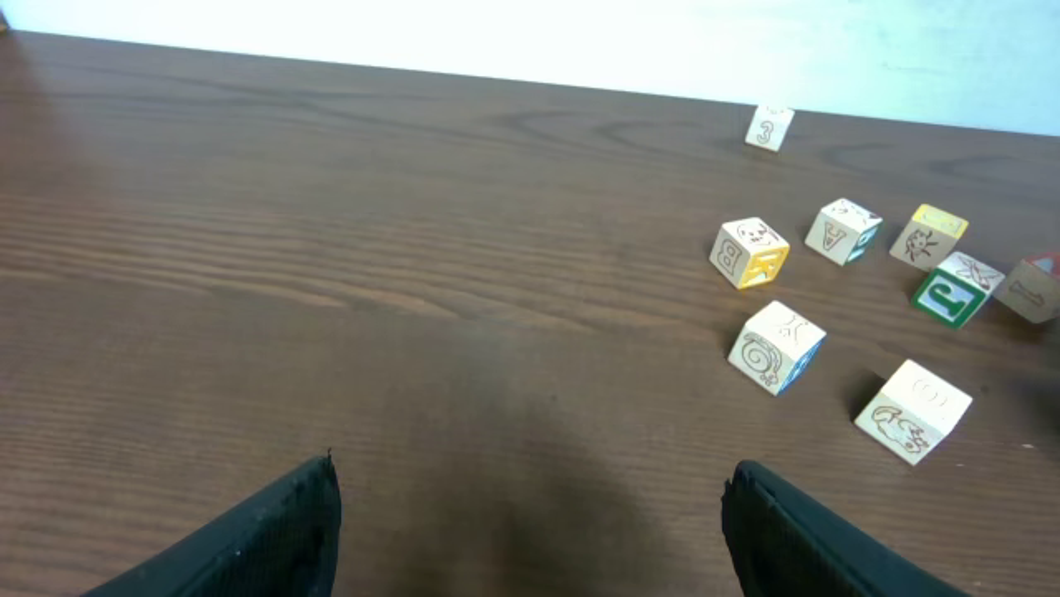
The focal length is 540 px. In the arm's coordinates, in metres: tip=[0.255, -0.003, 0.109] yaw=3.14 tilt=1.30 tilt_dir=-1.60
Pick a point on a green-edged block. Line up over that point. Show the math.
Green-edged block: pixel (948, 297)
Going straight down, the gripper lands: below the picture
Error right in the picture ≈ 0.258 m
Error up in the picture ≈ 0.189 m
Picture right, in the arm's axes = (cos(yaw), sin(yaw)) = (cos(3.14), sin(3.14)) = (-1.000, 0.002)
Picture up, in the arm's axes = (-sin(yaw), cos(yaw)) = (-0.002, -1.000)
Move = error right × picture right + error up × picture up = 0.258 × (-1.000, 0.002) + 0.189 × (-0.002, -1.000) = (-0.258, -0.188) m
Goal = tip + move = (0.255, -0.003) + (-0.258, -0.188) = (-0.003, -0.191) m
Length of the move = √((-0.258)² + (-0.188)²) = 0.319 m
Lined up before moving (within 0.02 m)? 0.319 ≥ 0.02, so no
